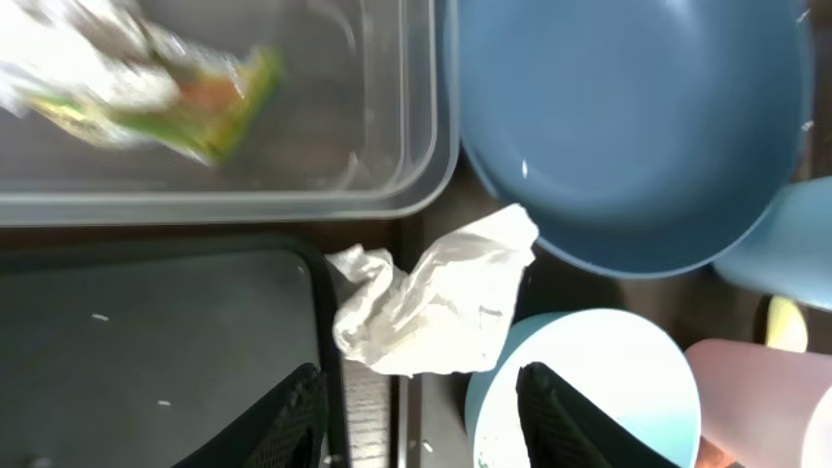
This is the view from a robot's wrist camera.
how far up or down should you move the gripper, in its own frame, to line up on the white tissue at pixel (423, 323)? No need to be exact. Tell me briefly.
Move 2 centimeters down.
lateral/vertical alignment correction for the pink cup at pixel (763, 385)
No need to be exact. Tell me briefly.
17 centimeters to the right and 8 centimeters down, roughly.
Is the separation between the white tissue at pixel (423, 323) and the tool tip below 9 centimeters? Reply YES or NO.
YES
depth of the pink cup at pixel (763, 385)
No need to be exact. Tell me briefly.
The pink cup at pixel (763, 385) sits about 20 centimeters away.
